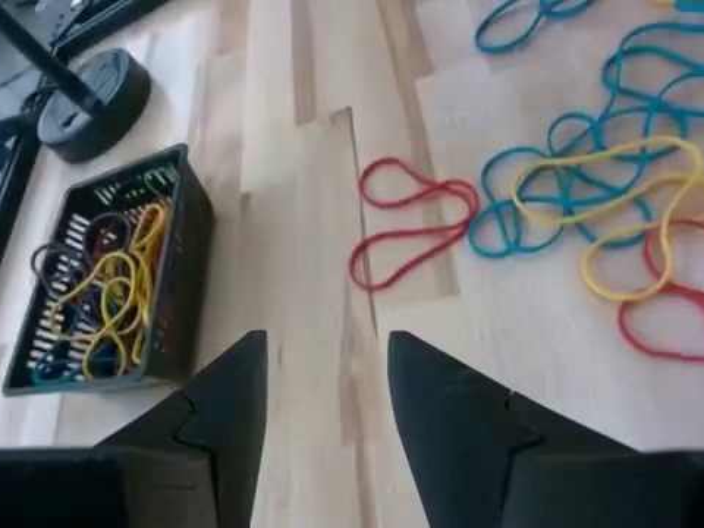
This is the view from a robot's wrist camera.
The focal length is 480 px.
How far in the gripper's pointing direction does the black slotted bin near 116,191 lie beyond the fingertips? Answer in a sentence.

Along the gripper's pointing direction, the black slotted bin near 116,191 lies ahead of the fingertips by 24 centimetres.

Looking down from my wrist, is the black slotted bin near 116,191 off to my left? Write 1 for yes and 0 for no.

1

